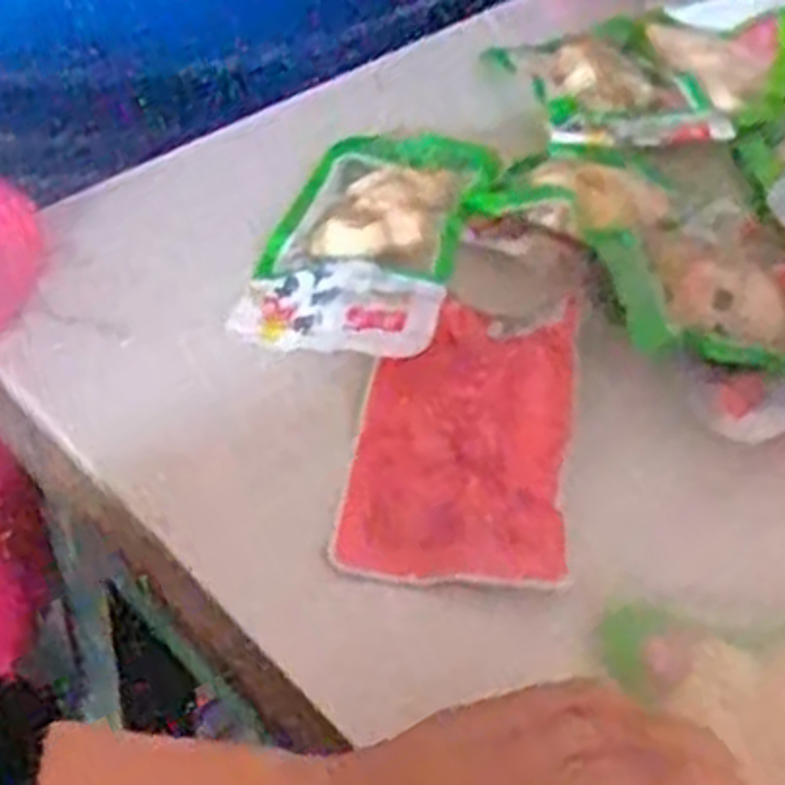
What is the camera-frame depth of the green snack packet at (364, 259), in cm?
52.7
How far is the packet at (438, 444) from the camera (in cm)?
45.7
